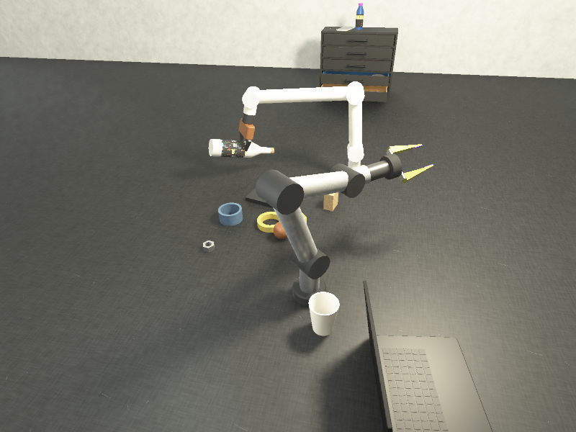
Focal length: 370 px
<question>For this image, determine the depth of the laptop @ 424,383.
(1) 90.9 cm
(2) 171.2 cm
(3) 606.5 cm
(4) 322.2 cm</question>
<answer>1</answer>
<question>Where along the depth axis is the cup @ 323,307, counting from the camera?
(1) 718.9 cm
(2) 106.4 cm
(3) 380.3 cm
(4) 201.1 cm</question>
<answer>2</answer>
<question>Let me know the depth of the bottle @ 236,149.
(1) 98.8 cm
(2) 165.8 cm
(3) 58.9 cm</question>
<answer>2</answer>
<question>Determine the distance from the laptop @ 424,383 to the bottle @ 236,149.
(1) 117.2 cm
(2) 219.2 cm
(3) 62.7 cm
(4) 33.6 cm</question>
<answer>1</answer>
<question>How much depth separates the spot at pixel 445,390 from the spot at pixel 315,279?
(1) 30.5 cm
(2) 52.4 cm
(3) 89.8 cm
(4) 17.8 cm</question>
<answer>4</answer>
